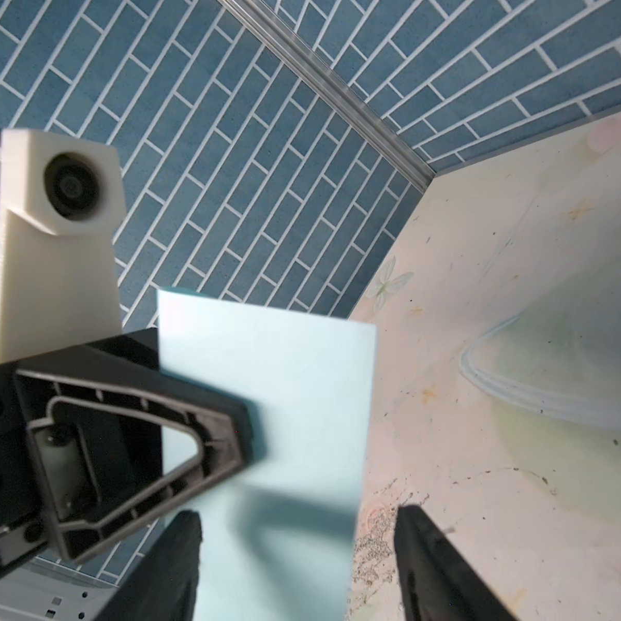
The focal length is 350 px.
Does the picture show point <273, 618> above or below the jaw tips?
below
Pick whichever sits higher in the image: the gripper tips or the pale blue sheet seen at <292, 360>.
the pale blue sheet seen at <292, 360>
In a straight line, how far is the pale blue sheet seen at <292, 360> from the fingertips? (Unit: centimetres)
~4.2 cm
